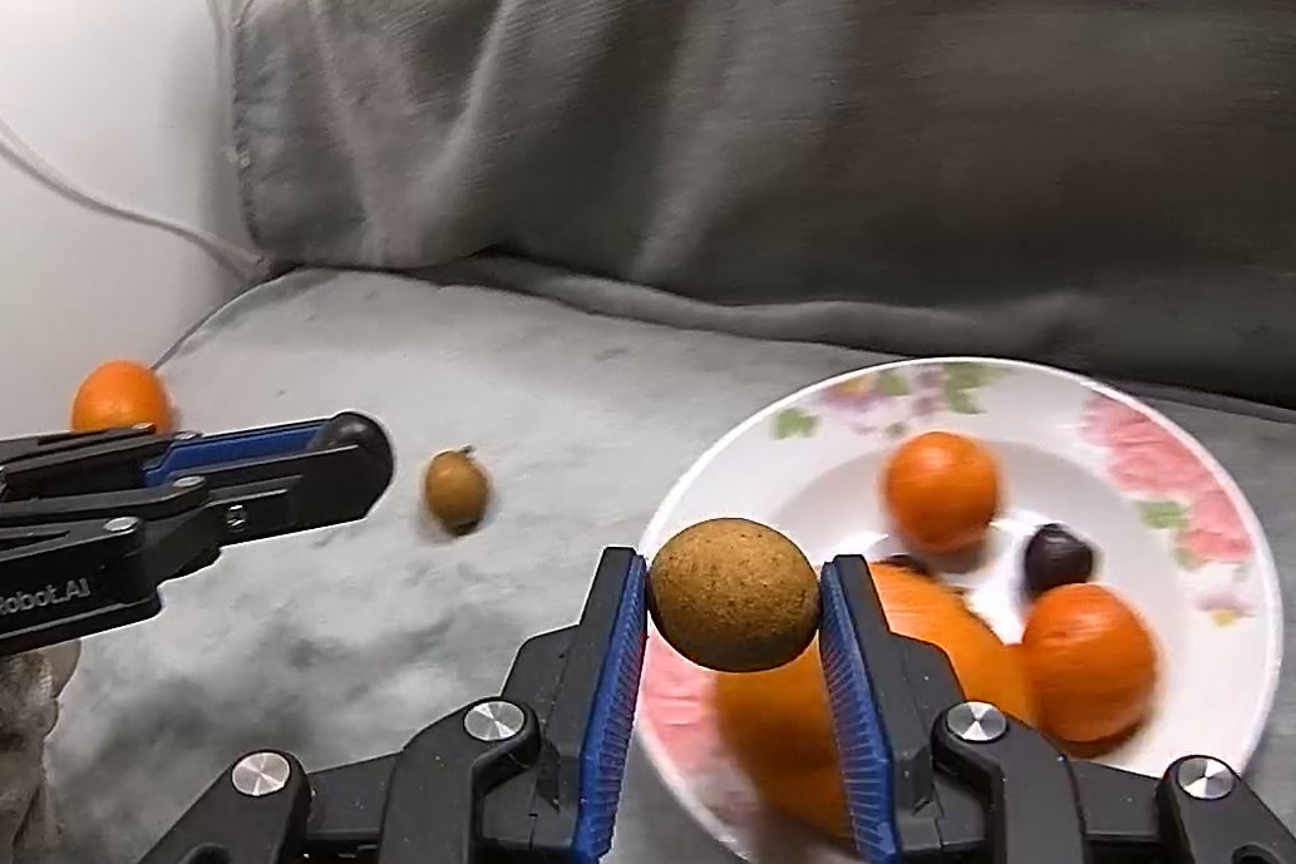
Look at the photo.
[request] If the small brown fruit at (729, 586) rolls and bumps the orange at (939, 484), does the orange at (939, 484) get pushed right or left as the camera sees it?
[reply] Right
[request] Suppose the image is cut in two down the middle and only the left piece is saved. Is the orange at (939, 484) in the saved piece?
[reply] No
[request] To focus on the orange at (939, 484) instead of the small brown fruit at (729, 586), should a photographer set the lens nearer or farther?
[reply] Farther
